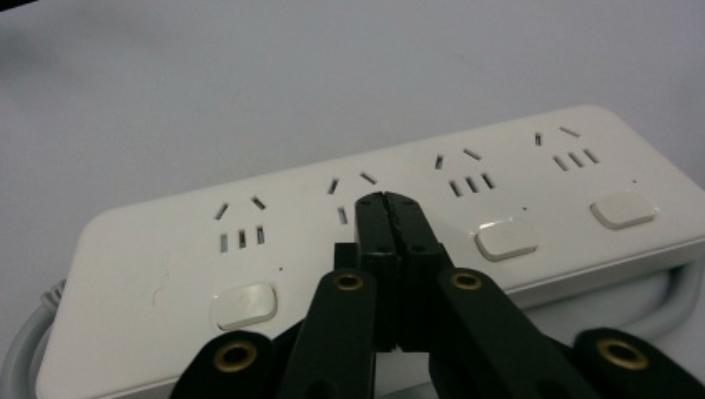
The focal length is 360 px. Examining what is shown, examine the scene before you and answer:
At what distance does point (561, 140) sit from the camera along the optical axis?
0.140 meters

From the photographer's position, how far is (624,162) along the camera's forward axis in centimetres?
13.1

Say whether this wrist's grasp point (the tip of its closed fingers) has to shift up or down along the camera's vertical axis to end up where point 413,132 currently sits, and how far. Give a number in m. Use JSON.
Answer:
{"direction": "up", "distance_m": 0.042}

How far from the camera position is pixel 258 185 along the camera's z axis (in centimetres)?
13.7

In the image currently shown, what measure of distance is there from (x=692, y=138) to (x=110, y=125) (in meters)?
0.312

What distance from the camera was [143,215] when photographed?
0.434 feet

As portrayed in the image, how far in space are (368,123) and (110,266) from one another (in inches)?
5.31

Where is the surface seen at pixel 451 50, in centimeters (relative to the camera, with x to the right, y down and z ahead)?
(6.6, -9.8, 23.9)

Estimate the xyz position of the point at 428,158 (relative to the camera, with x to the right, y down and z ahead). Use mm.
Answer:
(29, -16, 139)

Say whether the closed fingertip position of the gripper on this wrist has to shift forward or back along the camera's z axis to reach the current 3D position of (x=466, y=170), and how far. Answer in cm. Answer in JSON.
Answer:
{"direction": "forward", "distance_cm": 2.2}

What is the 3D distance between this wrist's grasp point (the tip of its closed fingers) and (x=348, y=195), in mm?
22

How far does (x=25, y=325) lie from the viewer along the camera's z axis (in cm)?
13.2

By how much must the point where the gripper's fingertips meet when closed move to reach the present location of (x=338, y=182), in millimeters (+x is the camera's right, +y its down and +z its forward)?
(-14, -13, 23)

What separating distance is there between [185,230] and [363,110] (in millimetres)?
119

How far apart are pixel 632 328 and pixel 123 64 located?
12.88 inches

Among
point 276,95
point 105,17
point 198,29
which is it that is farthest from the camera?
point 105,17

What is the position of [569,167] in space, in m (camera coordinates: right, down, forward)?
(0.080, -0.012, 0.132)

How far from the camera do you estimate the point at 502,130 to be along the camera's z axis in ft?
0.480

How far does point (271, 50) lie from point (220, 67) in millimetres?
38

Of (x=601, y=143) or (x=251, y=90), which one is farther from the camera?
(x=251, y=90)

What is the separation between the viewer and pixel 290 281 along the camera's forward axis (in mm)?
111

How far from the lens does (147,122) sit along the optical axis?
0.215 metres

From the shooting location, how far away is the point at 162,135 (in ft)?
0.674

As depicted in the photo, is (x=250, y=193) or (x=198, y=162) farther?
(x=198, y=162)

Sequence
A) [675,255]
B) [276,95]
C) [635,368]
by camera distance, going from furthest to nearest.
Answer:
[276,95], [675,255], [635,368]

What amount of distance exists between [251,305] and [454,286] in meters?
0.067
